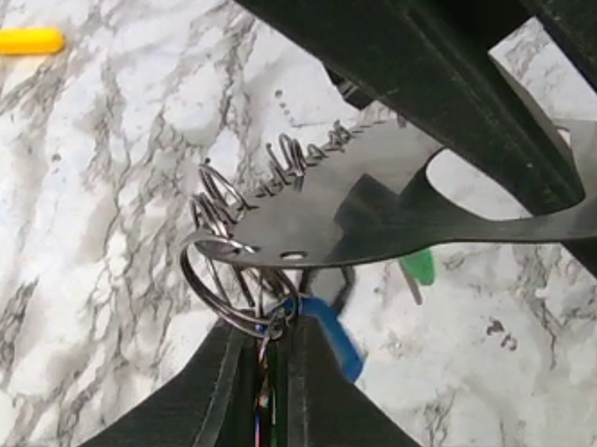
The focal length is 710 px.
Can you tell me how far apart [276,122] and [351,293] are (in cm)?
14.7

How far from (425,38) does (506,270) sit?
11.63 inches

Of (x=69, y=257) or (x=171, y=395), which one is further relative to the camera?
(x=69, y=257)

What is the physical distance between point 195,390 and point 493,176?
6.9cm

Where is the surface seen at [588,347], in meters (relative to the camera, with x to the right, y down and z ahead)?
(0.151, 0.065, 0.363)

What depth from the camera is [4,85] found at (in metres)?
0.569

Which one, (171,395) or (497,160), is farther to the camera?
(497,160)

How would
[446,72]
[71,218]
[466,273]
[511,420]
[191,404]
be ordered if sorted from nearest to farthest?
[191,404], [446,72], [511,420], [466,273], [71,218]

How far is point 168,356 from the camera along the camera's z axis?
0.403m

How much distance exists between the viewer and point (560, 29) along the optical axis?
11.9 cm

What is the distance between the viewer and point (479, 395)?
14.13 inches

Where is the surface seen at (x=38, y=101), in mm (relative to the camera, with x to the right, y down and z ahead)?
(-202, -95, 550)

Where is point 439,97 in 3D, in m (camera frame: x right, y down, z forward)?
(0.025, -0.023, 0.127)

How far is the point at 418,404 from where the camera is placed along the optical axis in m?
0.362

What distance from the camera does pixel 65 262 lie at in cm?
45.5

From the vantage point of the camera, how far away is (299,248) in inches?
5.76

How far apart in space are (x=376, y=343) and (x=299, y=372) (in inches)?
11.21

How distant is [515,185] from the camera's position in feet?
0.433

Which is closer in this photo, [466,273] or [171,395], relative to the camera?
[171,395]

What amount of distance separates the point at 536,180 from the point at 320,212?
0.159 feet

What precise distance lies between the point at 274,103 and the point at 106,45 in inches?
6.47

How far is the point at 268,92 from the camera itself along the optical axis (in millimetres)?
510

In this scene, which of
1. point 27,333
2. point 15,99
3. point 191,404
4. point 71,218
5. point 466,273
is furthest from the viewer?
point 15,99
